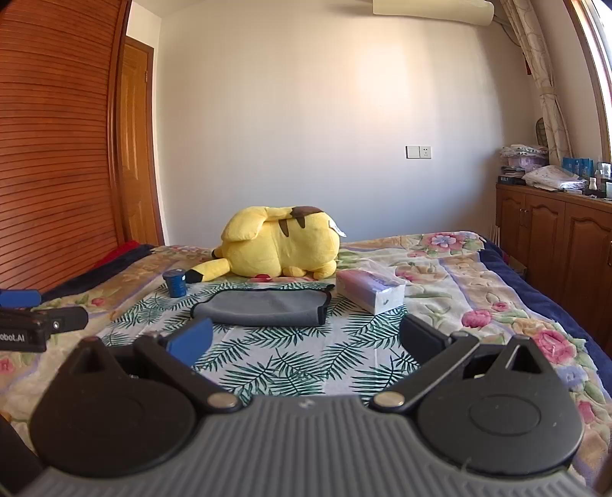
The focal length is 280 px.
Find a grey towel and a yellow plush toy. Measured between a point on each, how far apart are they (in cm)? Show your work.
Grey towel: pixel (305, 306), depth: about 61.0 cm
Yellow plush toy: pixel (272, 242), depth: about 88.0 cm
Gap in the image plane: about 17.9 cm
Depth gap = 88.0 - 61.0 = 27.0 cm
Straight-line distance = sqrt(gap in the image plane^2 + depth gap^2) = sqrt(17.9^2 + 27.0^2) = 32.4 cm
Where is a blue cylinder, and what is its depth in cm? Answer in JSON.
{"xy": [175, 276], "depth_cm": 69.9}
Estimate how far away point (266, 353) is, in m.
0.465
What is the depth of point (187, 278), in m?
0.807
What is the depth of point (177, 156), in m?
1.920
